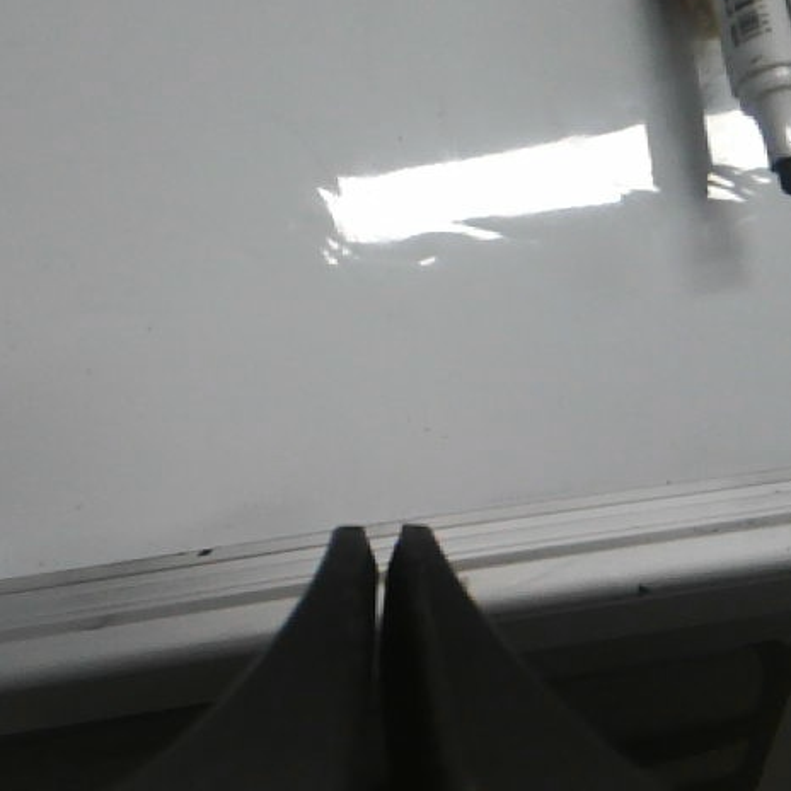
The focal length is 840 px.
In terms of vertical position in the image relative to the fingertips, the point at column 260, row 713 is further down.
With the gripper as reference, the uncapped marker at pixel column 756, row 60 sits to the right.
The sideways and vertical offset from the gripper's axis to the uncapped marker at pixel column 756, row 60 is 101 mm right and 64 mm up.
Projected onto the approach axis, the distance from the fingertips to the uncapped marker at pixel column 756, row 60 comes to 137 mm.
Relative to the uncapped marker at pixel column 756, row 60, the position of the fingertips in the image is lower.
